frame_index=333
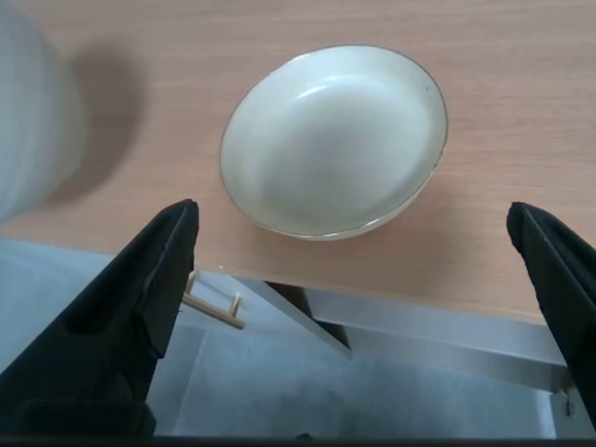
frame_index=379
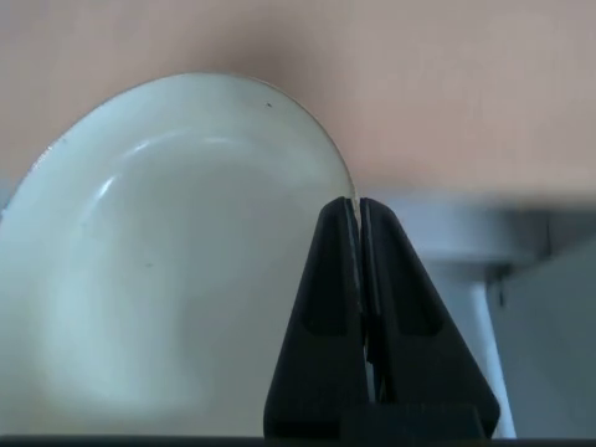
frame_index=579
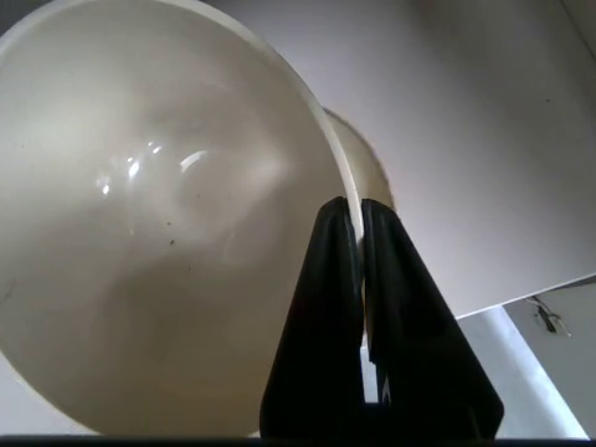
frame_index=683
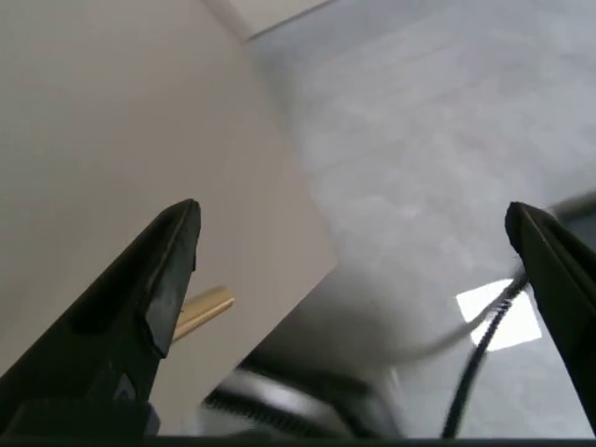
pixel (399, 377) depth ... 0.71 m
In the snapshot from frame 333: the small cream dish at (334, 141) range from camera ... 0.26 m
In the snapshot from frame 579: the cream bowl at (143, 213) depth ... 0.18 m
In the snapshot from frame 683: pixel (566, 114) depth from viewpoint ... 0.63 m
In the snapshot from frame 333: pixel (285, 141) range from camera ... 0.27 m
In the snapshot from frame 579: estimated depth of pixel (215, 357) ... 0.17 m
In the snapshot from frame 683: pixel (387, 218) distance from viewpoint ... 0.71 m
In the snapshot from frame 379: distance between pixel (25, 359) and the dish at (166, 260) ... 0.05 m
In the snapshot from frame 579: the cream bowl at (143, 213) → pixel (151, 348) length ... 0.06 m
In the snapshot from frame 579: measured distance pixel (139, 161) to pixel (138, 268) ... 0.05 m
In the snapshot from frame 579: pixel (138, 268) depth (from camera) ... 0.18 m
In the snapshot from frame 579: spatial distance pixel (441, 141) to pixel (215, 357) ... 0.14 m
